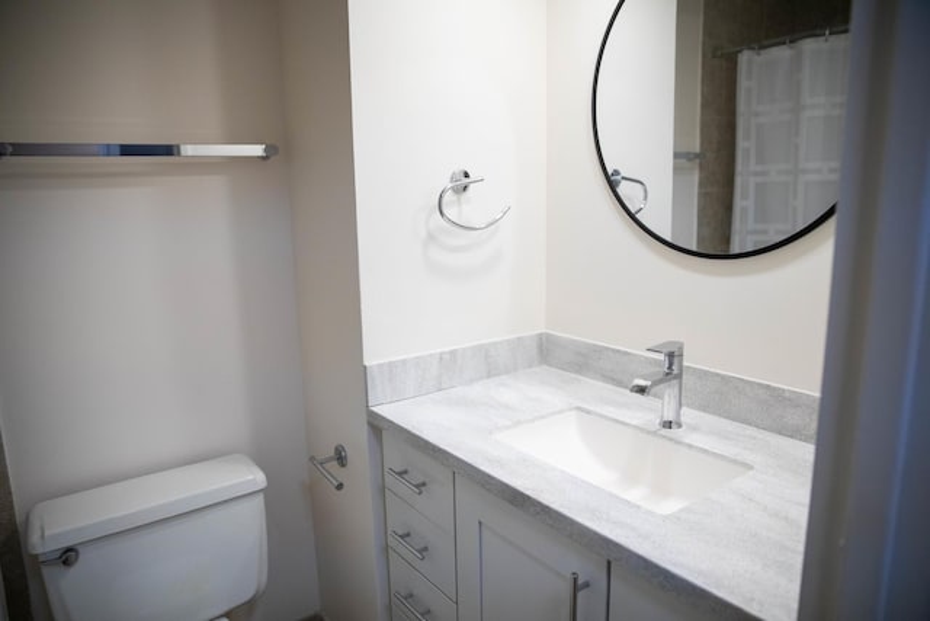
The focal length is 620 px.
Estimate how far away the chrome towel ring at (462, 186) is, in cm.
154.3
